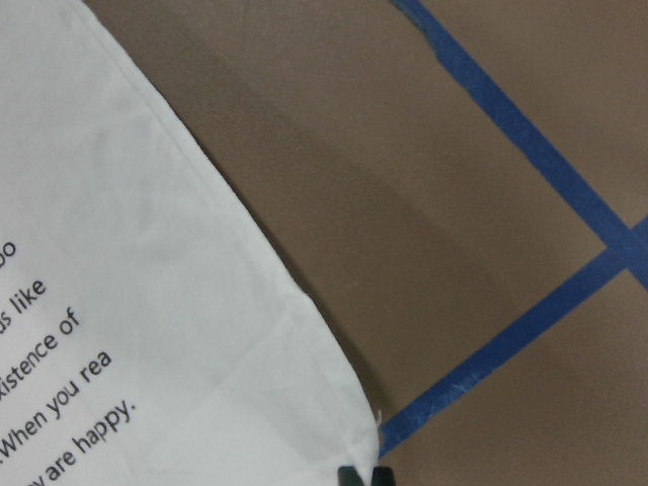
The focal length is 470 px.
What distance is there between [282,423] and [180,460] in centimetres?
5.1

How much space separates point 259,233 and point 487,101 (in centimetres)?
10.5

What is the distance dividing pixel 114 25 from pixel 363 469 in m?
0.212

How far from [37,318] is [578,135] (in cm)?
24.3

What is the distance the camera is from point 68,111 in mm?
209

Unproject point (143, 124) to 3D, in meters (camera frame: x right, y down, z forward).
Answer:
(-0.079, -0.051, 0.204)

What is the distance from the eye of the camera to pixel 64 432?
0.701 ft

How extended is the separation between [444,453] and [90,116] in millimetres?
208

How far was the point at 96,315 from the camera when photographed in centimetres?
20.9

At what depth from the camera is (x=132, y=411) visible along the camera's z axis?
0.682ft

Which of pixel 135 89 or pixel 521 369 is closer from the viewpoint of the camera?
pixel 521 369

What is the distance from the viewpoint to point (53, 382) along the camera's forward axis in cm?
21.4

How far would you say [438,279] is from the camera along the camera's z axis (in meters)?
0.187

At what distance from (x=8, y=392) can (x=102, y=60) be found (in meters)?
0.159

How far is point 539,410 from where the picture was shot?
0.183m

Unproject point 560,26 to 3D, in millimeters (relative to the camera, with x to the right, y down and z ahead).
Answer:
(89, -81, 176)

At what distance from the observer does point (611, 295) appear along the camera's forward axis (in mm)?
177

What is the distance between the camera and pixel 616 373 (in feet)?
0.582

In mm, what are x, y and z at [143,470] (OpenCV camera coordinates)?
(-81, 102, 208)
